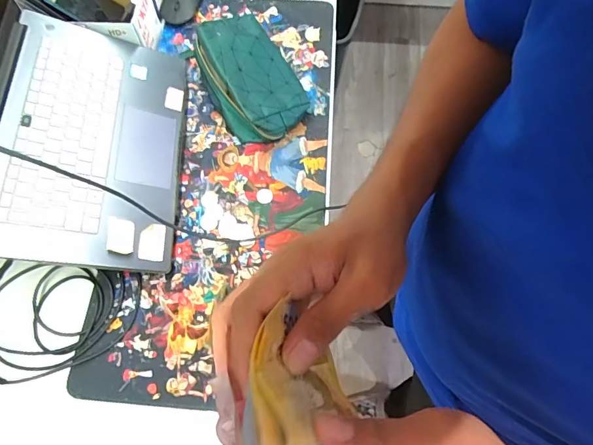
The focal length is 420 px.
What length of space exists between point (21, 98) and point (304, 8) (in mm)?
479

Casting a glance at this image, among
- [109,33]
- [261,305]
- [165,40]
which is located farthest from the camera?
[165,40]

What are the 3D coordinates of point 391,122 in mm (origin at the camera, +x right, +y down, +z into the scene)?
(362, -384, 1590)

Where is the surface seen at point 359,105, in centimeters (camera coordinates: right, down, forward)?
(24.1, -44.7, 158.3)

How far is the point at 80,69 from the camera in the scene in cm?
57.3

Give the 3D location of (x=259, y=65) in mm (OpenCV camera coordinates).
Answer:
(-55, -237, 625)

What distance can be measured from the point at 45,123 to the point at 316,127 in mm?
372

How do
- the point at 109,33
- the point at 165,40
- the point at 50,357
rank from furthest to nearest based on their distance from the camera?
the point at 165,40, the point at 109,33, the point at 50,357

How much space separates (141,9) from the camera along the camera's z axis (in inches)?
24.73

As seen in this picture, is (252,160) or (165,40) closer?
(252,160)

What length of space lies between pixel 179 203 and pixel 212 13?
37.4cm

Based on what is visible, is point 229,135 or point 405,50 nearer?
point 229,135

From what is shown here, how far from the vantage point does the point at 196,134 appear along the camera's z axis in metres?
0.64

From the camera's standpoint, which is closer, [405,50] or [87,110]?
[87,110]

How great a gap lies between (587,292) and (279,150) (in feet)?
1.57

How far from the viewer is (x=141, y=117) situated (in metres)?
0.60

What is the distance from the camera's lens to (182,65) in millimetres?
675

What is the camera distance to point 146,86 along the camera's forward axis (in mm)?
622

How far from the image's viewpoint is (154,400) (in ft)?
1.64

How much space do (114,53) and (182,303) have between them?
0.38 metres

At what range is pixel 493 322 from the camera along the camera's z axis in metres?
0.26

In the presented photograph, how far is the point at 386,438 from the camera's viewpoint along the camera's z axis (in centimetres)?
21.1

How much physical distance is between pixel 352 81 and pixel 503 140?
1.47 m
